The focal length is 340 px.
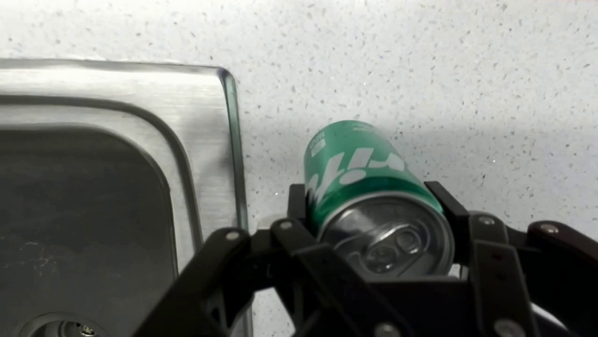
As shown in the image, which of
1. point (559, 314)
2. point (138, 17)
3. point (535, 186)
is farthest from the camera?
point (535, 186)

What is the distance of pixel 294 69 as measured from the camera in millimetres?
210

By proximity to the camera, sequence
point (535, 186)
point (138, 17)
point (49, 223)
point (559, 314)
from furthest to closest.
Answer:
point (49, 223) → point (535, 186) → point (138, 17) → point (559, 314)

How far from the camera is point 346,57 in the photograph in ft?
0.693

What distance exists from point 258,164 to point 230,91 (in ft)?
0.162

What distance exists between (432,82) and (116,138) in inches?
8.20

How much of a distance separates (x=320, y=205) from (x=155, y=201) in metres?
0.178

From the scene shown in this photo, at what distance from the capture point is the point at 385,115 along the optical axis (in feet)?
0.731

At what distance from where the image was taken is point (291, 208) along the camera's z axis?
0.479 ft

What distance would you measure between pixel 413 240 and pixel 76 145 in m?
0.228

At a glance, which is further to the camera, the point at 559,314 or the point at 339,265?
the point at 559,314

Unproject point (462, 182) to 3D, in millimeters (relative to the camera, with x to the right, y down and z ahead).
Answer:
(113, 12, 240)

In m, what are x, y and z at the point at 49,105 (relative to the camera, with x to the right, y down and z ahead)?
(-0.151, -0.036, 0.205)

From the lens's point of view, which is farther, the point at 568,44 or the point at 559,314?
the point at 568,44

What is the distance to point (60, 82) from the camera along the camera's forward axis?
200 millimetres

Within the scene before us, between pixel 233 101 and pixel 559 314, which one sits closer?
pixel 559 314

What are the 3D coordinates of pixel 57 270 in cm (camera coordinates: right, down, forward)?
(-26.2, 11.3, 36.5)

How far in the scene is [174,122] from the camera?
0.211 metres

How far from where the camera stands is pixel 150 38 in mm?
199

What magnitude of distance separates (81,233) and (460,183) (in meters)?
0.337

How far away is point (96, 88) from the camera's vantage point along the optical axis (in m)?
0.202

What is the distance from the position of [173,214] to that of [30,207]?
173 millimetres

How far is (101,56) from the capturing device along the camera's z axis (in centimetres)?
19.9
